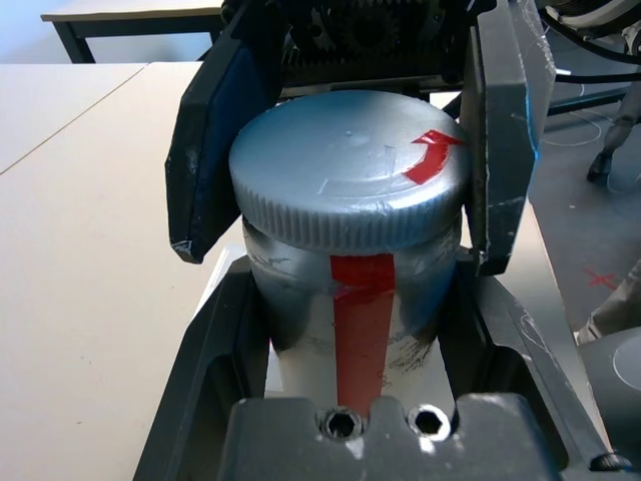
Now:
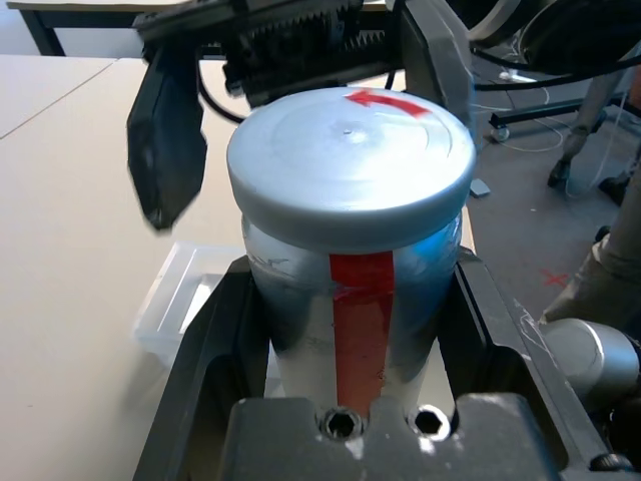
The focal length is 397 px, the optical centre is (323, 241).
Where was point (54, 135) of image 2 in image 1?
[90, 140]
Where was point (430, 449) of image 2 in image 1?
on the gripper
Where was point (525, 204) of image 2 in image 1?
[563, 201]
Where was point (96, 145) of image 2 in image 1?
[131, 149]
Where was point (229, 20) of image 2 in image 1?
out of view
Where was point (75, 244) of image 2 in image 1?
[114, 250]
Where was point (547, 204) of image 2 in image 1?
[587, 201]
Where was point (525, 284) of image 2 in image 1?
[567, 284]
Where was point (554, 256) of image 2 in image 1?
[597, 254]
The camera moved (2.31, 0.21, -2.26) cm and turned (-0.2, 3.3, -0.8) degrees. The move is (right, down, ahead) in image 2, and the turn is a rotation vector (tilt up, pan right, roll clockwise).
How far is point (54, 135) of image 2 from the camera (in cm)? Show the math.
In image 1: (90, 140)
Lens distortion: small
With the camera's turn undone = (90, 140) rotated by (0.2, -3.3, 0.8) degrees = (59, 131)
Parallax in x = 59 − 54 = 5 px, too small to triangulate
Estimated depth ≈ 52.2 cm
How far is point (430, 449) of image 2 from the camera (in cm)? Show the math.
In image 1: it moves with the camera, so can't triangulate
Estimated depth ≈ 5.8 cm
